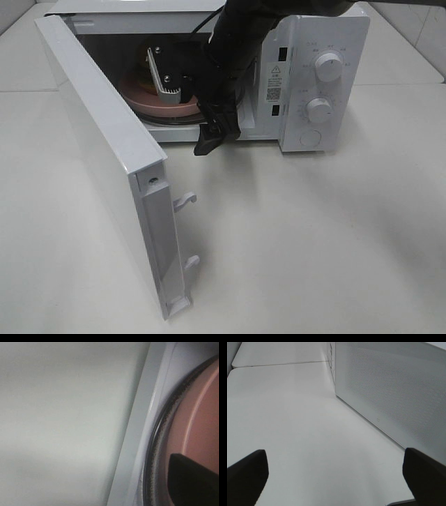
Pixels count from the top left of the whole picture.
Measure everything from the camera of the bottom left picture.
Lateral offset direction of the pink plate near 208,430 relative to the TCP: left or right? right
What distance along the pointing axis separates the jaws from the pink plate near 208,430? 9.2 centimeters
